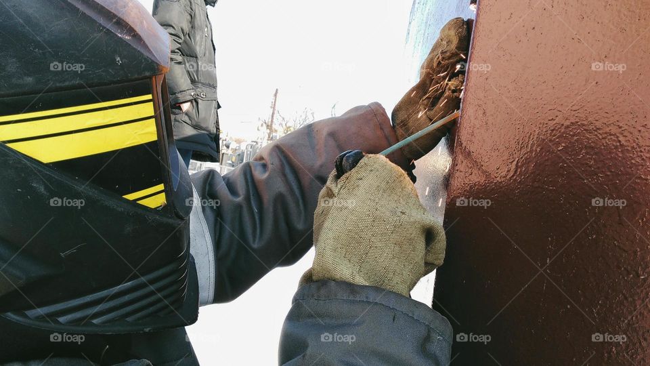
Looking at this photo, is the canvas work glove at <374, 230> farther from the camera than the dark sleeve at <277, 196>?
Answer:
no
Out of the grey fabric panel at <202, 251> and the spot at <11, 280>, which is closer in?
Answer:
The spot at <11, 280> is nearer.
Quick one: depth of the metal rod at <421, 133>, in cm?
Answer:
It's about 79.6 centimetres away.
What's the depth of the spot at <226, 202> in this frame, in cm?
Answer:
It's roughly 86.8 centimetres from the lens.
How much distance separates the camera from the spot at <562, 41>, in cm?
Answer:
Maybe 63.5 centimetres.
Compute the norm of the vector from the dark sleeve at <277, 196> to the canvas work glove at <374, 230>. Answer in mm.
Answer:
They're about 246 millimetres apart.
